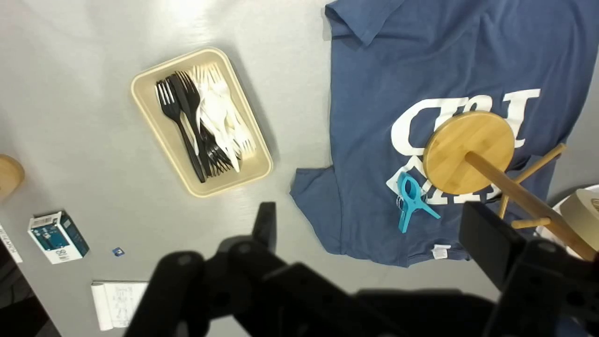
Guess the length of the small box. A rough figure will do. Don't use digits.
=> ten centimetres
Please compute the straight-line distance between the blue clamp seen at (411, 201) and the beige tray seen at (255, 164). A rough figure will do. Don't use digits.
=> thirty-one centimetres
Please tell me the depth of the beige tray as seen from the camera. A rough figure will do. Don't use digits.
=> sixty centimetres
